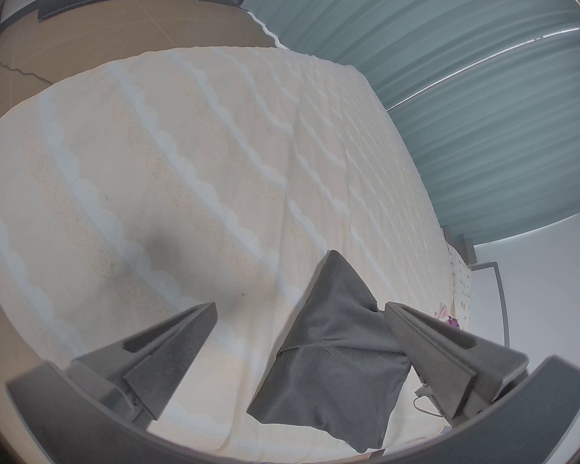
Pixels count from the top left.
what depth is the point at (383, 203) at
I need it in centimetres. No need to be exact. 40
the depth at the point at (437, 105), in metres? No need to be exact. 0.91
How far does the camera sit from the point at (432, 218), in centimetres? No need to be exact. 101
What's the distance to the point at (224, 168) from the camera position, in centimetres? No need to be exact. 16
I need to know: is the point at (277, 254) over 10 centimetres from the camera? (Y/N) Y.
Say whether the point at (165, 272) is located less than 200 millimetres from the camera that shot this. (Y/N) Y.
